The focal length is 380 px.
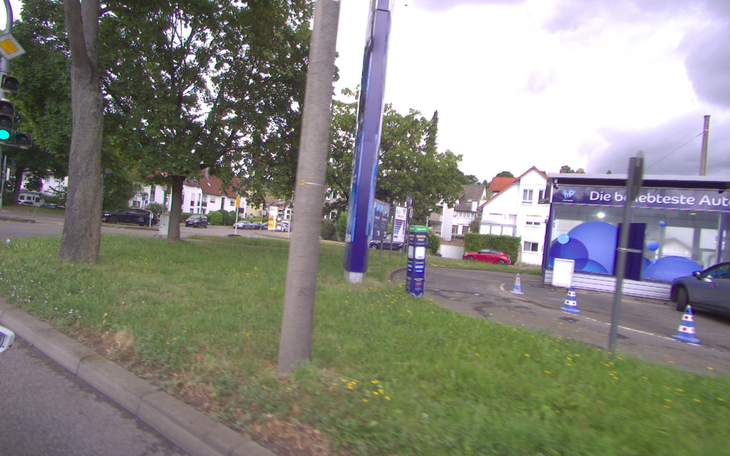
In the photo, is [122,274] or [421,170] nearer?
[122,274]

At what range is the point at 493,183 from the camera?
145 feet

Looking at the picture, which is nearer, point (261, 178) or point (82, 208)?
point (82, 208)

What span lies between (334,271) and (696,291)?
10.3 meters

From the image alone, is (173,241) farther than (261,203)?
Yes

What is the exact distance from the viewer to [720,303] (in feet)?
31.6

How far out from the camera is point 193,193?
237 ft

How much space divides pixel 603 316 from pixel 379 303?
6014 millimetres

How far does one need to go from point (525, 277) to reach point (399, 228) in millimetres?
6447

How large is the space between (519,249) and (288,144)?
28.2 m

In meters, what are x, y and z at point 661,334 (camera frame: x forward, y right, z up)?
(7.49, 5.89, -1.85)

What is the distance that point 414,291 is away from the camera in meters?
7.73

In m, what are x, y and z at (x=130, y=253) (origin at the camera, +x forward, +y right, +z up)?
(9.47, -5.96, -0.37)

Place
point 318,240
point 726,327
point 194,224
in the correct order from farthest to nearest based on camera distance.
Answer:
point 194,224, point 726,327, point 318,240

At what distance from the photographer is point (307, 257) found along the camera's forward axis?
336cm

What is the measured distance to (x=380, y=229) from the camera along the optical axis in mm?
14869

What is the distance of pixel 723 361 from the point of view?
19.1ft

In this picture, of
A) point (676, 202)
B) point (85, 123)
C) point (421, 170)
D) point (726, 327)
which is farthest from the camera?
point (421, 170)

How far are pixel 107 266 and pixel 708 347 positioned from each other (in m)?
11.1

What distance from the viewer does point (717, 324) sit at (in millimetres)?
9494

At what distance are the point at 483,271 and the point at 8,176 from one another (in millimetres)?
33571

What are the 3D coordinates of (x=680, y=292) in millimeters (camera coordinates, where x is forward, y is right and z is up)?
(11291, 9429, -1578)

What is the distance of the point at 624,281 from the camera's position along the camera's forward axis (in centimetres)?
449
